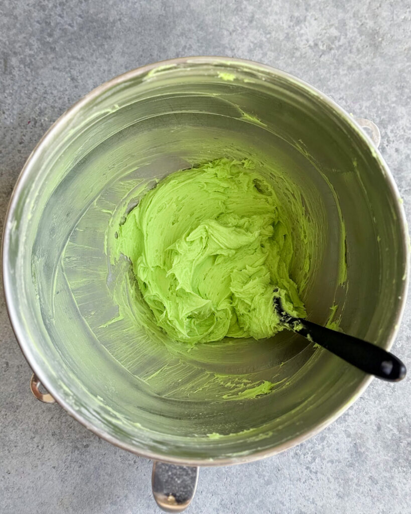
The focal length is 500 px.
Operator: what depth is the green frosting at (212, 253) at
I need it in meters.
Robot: 0.369 meters.
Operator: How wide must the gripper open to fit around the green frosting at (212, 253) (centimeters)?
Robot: 13.3 centimeters.
